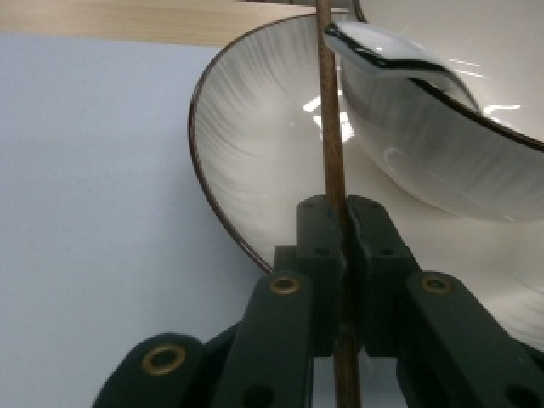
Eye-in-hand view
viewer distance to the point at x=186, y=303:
5.0 inches
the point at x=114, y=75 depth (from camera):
7.5 inches
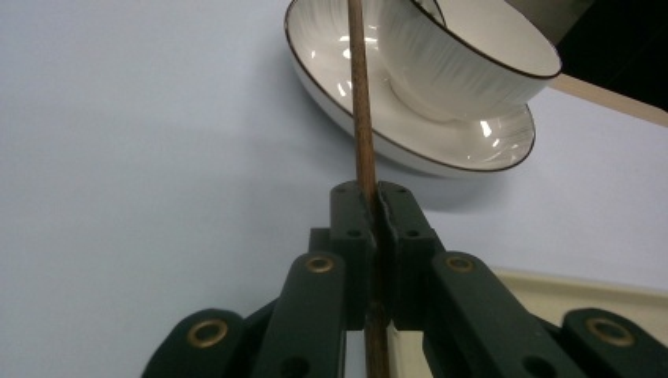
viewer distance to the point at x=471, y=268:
2.7 inches
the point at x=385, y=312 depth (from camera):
3.4 inches
